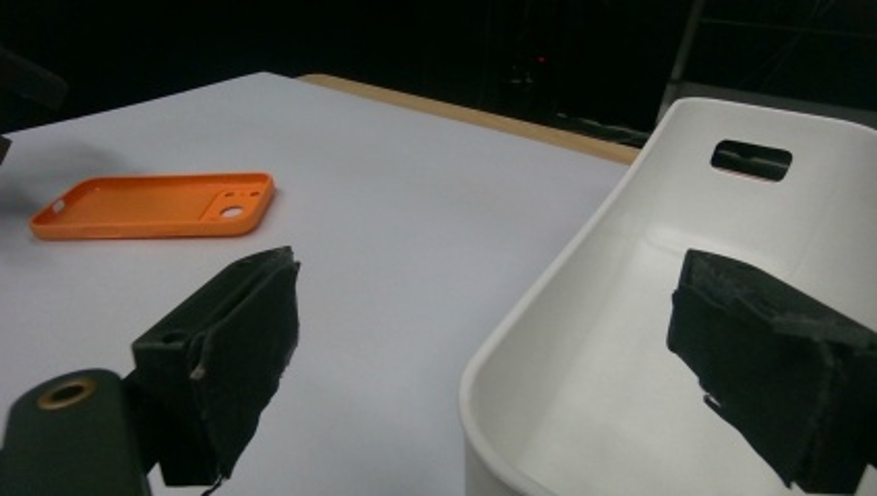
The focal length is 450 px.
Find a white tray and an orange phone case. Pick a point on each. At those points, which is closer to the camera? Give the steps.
White tray: at (588, 420), depth ~ 19.6 cm
Orange phone case: at (205, 203), depth ~ 34.3 cm
Depths: 19.6 < 34.3
Answer: white tray
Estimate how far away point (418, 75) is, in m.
1.588
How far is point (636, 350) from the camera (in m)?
0.228
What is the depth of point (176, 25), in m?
1.061
